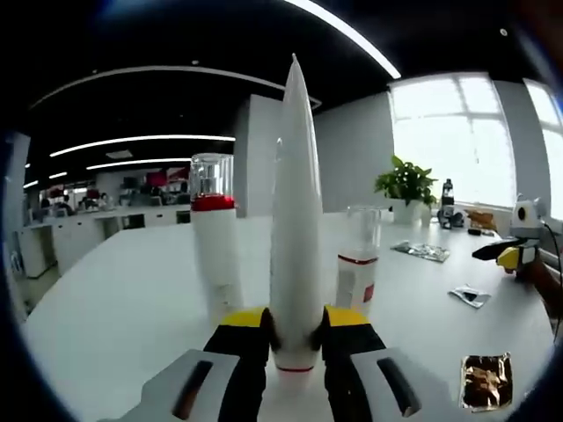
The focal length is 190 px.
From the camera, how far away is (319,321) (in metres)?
0.088

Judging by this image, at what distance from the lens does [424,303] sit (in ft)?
0.582

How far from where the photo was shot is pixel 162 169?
11.830ft

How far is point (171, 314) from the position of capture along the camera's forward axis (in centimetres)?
16.4

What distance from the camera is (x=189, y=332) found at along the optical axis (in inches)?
5.56

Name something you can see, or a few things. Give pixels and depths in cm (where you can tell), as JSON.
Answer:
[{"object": "white tube", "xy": [295, 211], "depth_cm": 8.5}, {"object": "gold foil sachet", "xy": [486, 380]}, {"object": "potted plant", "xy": [406, 186], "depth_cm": 81.4}, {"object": "shorter bottle", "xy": [358, 272], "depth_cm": 13.2}, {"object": "tall white bottle", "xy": [214, 242], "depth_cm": 14.2}, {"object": "clear sachet", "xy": [469, 294]}]

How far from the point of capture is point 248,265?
1.089 ft

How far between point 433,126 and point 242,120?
113.54 inches

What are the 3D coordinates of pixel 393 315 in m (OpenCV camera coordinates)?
(0.117, 0.105, 0.170)

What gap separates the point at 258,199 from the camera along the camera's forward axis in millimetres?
2767

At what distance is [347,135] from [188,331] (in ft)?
10.269

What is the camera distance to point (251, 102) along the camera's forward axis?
2.450m

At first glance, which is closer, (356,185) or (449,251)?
(449,251)

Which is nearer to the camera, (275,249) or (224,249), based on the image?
(275,249)

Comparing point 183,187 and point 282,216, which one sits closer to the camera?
point 282,216

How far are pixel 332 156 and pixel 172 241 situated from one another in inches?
116.52

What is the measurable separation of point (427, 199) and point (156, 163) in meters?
5.076

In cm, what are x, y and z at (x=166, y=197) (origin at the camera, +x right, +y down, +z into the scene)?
(-275.7, -56.0, 346.7)
